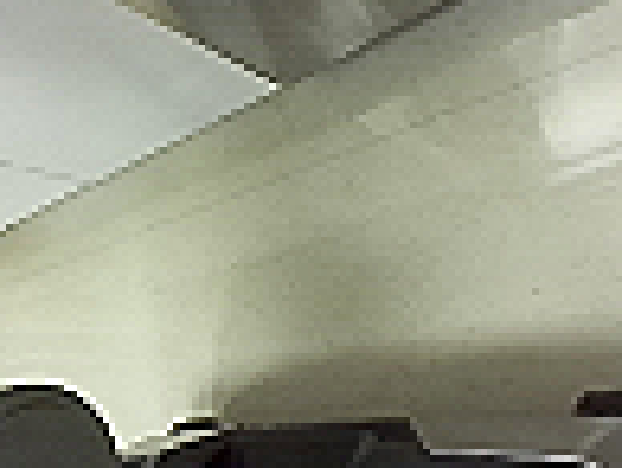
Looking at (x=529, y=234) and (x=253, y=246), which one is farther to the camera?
(x=253, y=246)

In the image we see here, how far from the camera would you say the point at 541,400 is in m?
0.724

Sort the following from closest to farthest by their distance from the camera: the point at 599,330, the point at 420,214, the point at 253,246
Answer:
the point at 599,330
the point at 420,214
the point at 253,246

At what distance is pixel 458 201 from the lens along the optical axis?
801mm

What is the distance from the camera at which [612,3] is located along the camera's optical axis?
73.4 centimetres

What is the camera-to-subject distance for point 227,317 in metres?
0.982

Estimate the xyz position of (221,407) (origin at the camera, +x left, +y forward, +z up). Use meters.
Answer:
(0.153, 0.967, -0.294)

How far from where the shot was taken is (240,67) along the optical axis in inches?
30.90

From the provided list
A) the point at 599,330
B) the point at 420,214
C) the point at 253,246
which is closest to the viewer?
the point at 599,330

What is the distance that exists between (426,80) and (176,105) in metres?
0.361

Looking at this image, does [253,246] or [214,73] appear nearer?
[214,73]

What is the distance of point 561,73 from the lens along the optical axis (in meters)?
0.754

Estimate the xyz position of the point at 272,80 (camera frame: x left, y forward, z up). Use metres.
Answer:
(0.057, 0.833, 0.222)

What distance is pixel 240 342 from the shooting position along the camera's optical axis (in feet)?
3.153

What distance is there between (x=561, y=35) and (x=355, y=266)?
0.395 meters

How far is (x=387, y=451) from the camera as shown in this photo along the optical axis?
52.8cm

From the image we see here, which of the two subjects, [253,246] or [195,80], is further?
[253,246]

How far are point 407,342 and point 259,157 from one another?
0.396 meters

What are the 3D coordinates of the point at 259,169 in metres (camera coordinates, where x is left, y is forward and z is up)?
(0.089, 0.983, 0.110)

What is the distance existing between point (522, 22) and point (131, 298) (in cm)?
82.3

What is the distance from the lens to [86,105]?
806 millimetres

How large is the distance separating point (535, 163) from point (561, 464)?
41.7 centimetres

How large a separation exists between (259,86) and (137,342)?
0.568 meters
